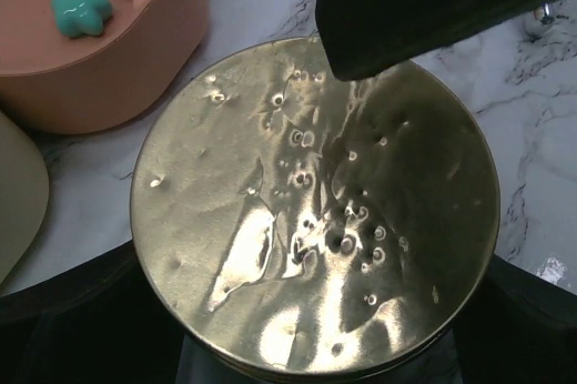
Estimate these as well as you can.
Determine the physical width of the gold lid. Maybe 7.9 centimetres.
Along the viewing direction, how far away is the gold lid? Close to 9.4 centimetres.
